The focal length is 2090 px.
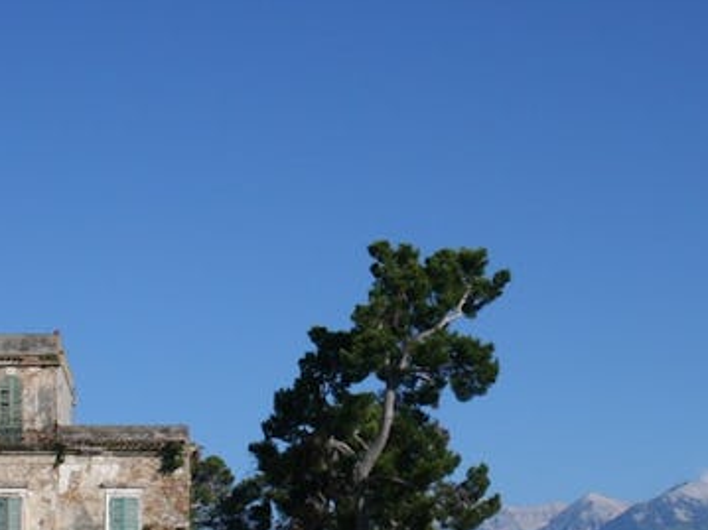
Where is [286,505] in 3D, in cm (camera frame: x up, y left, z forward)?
(-582, 162, 5057)

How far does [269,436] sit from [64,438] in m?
5.20

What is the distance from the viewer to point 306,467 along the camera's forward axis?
4991 cm

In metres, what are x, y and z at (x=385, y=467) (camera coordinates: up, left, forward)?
(-4.72, -0.73, 48.56)

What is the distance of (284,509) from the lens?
50.8 metres

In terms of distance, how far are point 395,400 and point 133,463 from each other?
6616mm

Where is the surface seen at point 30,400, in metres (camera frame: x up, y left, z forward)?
(-3.14, 7.46, 48.45)

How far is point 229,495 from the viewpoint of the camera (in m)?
52.3

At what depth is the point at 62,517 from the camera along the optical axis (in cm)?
4746

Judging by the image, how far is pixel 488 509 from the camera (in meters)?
50.2

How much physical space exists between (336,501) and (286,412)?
2465 millimetres

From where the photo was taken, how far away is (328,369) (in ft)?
162

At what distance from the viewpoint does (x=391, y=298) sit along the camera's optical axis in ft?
162

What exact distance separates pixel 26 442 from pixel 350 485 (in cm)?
772

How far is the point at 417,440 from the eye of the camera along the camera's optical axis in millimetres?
49115

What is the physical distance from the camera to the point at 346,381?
4917 centimetres

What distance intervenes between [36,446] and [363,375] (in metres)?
7.66

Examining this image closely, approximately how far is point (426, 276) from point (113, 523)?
9.24 metres
